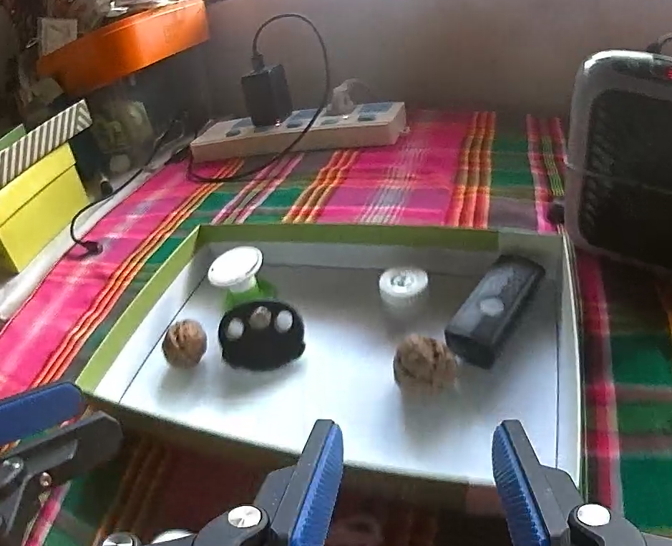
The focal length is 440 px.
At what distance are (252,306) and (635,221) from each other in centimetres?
22.0

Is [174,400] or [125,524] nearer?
[125,524]

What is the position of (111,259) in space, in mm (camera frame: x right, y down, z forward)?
(-211, -17, 375)

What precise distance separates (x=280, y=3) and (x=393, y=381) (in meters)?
0.564

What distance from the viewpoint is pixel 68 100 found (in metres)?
0.538

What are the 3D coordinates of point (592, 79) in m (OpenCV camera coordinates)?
(0.131, -0.109, 0.192)

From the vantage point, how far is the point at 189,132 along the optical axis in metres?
0.635

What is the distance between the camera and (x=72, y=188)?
49.5cm

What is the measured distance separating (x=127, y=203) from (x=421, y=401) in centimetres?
43.2

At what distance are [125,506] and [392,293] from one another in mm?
180

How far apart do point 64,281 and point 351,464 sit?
0.362 meters

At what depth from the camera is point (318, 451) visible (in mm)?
100

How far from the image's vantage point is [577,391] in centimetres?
14.2

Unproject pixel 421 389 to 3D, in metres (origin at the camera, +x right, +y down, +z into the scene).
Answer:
(0.037, 0.051, 0.185)

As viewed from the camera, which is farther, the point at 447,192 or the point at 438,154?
the point at 438,154

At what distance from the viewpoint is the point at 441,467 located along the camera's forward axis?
0.548 feet

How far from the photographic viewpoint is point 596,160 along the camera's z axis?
20.7cm

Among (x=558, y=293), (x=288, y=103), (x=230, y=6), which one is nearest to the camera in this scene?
(x=558, y=293)

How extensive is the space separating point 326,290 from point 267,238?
2.18 inches

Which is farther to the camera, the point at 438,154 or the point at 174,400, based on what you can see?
the point at 438,154

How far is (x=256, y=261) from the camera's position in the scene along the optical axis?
0.840 feet

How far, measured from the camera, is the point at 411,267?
0.798 ft

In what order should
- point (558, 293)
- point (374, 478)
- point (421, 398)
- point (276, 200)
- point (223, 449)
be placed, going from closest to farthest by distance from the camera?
point (374, 478)
point (223, 449)
point (421, 398)
point (558, 293)
point (276, 200)
